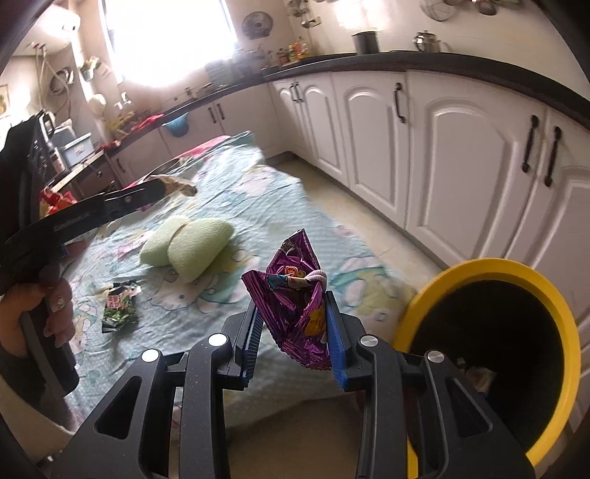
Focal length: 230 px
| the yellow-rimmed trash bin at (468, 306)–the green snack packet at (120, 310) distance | 43.9 centimetres. |
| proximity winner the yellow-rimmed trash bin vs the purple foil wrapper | The purple foil wrapper. |
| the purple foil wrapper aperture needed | 3.2 centimetres. |
